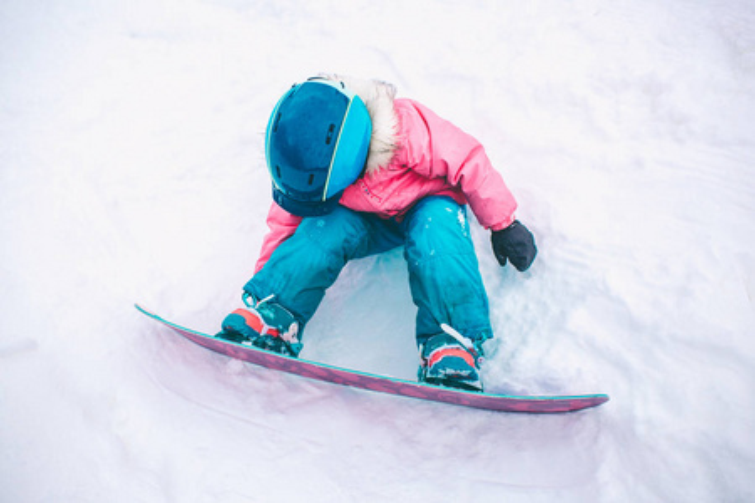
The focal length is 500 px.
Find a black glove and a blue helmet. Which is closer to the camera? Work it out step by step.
Black glove: at (514, 245), depth ≈ 114.7 cm
Blue helmet: at (316, 146), depth ≈ 95.2 cm
Comparison: 95.2 < 114.7
Closer: blue helmet
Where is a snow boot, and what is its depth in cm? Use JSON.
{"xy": [262, 326], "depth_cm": 116.1}
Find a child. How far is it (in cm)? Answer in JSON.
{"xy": [373, 210], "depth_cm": 117.0}
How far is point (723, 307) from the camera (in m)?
1.02
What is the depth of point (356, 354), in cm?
124.3
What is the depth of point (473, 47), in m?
1.55
